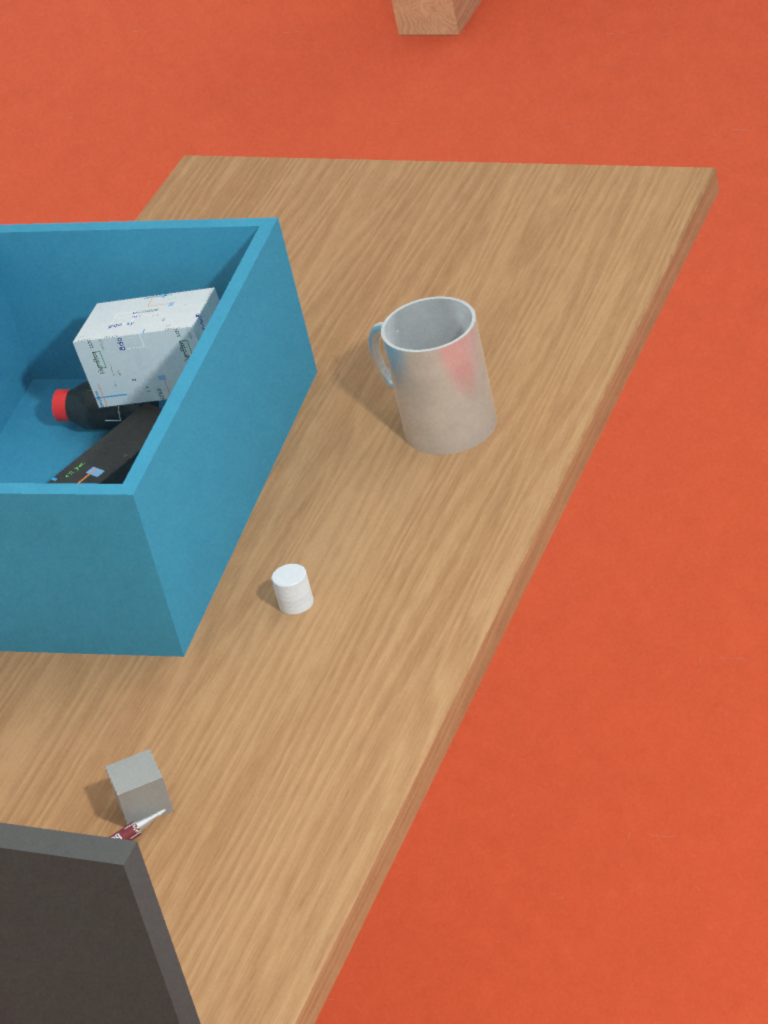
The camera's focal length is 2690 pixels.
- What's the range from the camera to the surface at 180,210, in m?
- Approximately 2.79 metres
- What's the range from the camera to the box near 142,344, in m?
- Approximately 2.39 metres
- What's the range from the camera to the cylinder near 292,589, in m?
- Approximately 2.21 metres
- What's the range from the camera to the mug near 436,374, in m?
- Approximately 2.31 metres
